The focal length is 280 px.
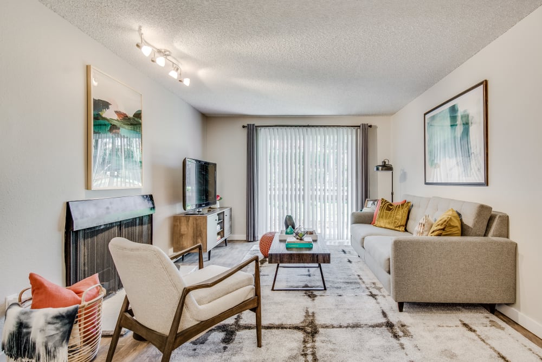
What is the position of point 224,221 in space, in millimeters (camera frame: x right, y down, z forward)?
(-826, 706, 5012)

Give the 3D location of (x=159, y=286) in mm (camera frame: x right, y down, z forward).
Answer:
(-601, 564, 1527)

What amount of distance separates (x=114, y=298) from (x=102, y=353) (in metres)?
0.87

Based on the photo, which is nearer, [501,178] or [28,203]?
[28,203]

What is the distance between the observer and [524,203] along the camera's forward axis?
2.24 metres

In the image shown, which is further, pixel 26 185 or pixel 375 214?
pixel 375 214

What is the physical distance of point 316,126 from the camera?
18.0 feet

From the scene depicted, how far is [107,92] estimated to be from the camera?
2.69 metres

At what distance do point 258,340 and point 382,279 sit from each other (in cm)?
151

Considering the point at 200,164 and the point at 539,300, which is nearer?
the point at 539,300

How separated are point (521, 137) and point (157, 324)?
2.96m

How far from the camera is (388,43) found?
262cm

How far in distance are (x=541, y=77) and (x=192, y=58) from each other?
117 inches

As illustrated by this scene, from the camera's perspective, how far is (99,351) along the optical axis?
6.32 ft

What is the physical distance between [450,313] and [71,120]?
3539 mm

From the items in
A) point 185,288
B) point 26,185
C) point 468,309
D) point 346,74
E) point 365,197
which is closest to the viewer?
point 185,288

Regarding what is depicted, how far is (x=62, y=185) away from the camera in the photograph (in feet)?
7.22

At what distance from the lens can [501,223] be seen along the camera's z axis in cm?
243

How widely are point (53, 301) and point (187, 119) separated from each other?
3.51 meters

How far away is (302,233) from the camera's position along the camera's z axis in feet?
10.6

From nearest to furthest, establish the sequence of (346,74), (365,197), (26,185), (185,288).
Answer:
(185,288), (26,185), (346,74), (365,197)

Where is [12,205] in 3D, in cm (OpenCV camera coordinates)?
(-165, 16, 182)

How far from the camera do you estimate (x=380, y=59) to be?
9.71 ft
